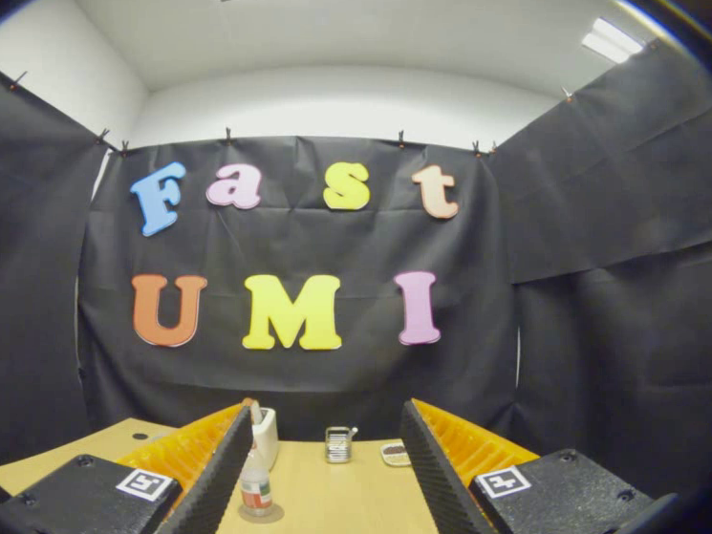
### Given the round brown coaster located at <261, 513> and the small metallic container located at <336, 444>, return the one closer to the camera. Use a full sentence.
Between the round brown coaster located at <261, 513> and the small metallic container located at <336, 444>, the one closer to the camera is the round brown coaster.

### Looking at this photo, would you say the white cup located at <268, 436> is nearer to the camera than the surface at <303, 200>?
yes

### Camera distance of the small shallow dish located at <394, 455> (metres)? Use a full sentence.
The small shallow dish located at <394, 455> has a depth from the camera of 0.712 metres.

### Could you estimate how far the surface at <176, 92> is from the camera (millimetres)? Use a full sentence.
Relative to the camera, the surface at <176, 92> sits at a depth of 2045 millimetres.

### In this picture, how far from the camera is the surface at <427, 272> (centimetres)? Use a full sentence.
The surface at <427, 272> has a depth from the camera of 114.3 centimetres.

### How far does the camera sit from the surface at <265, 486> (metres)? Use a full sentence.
The surface at <265, 486> is at a depth of 0.429 metres.

